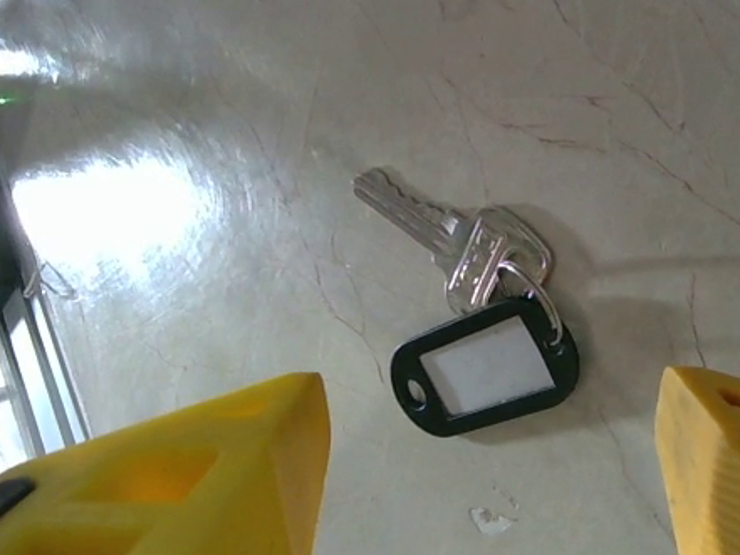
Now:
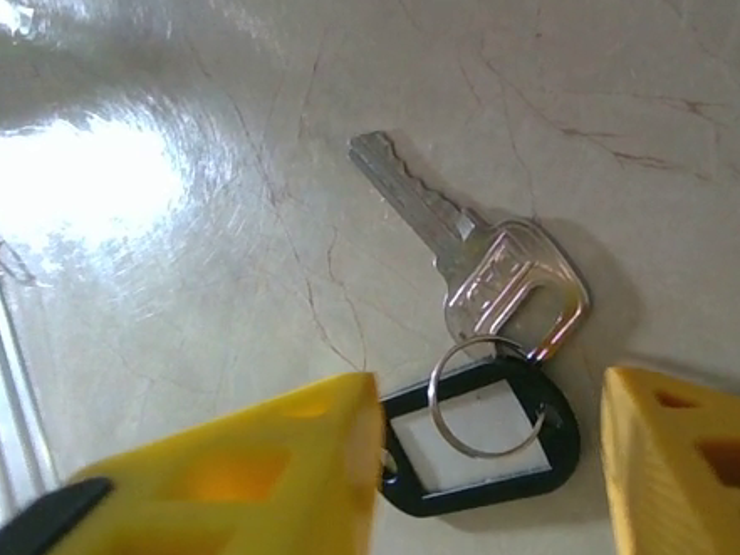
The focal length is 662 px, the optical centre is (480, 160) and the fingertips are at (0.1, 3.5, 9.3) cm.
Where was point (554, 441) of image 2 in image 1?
[558, 364]
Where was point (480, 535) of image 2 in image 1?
[500, 446]
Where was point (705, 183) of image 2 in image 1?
[603, 155]
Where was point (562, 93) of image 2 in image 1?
[501, 97]
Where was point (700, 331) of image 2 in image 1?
[611, 265]
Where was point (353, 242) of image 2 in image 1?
[351, 227]
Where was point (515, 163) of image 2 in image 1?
[471, 153]
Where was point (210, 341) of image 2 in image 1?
[235, 326]
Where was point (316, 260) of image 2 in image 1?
[321, 246]
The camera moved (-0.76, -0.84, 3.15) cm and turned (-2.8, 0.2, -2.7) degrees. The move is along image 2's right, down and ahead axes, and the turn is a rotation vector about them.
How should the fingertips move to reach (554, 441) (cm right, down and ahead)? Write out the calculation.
Match in image 1: (558, 364)
Lens distortion: small
Corrected for the turn = (558, 364) rotated by (2.8, -0.2, 2.7) degrees = (546, 332)
Disparity in y = 332 - 441 = -109 px
Pixels from centre = 332 - 160 = 172 px
Depth = (focal length * move down - pixels from centre * move ahead) / disparity = (662 * (-0.84) - 172 * 3.15) / (-109) = (-556.08 - 541.8) / (-109) = -1097.88 / (-109) = 10.1 cm
Right of the camera = (x - centre x) * depth / focal length = (554 - 480) * 10.1 / 662 = 1.1 cm
Down from the camera = (y - centre y) * depth / focal length = (441 - 160) * 10.1 / 662 = 4.3 cm
Offset = (right, down, depth) - fingertips = (1.1, 4.3, 10.1) - (0.1, 3.5, 9.3) = (1.0, 0.8, 0.8) cm
Between the fingers? maybe
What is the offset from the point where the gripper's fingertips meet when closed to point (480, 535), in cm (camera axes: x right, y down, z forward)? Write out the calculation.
Match in image 1: (500, 446)
Lens distortion: small
Corrected for the turn = (500, 446) rotated by (2.8, -0.2, 2.7) degrees = (485, 409)
Disparity in y = 409 - 535 = -126 px
Pixels from centre = 409 - 160 = 249 px
Depth = (focal length * move down - pixels from centre * move ahead) / disparity = (662 * (-0.84) - 249 * 3.15) / (-126) = (-556.08 - 784.35) / (-126) = -1340.43 / (-126) = 10.6 cm
Right of the camera = (x - centre x) * depth / focal length = (480 - 480) * 10.6 / 662 = 0.0 cm
Down from the camera = (y - centre y) * depth / focal length = (535 - 160) * 10.6 / 662 = 6.0 cm
Offset = (right, down, depth) - fingertips = (0.0, 6.0, 10.6) - (0.1, 3.5, 9.3) = (-0.1, 2.5, 1.3) cm
Between the fingers? no
